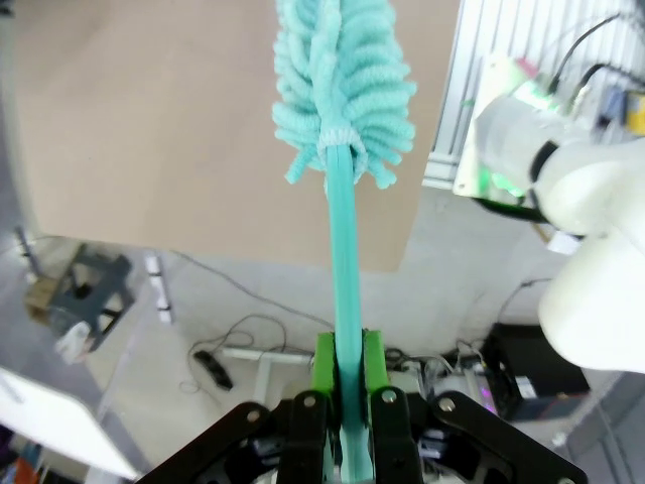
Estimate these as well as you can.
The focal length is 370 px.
In camera coordinates, the point at x=72, y=342 has a depth of 1.27 meters.
The actual distance between the point at x=488, y=420 and the point at x=499, y=98 is close to 0.53 meters.
Along the camera's viewing axis, the point at x=516, y=131 is 0.43 meters out.
The z-distance from the camera to the point at x=196, y=386 is 2.19 meters.
The scene depth at the point at x=496, y=265 is 1.57 meters.
Between the point at x=499, y=98 and the point at x=392, y=348, the one lying at greater depth is the point at x=392, y=348.
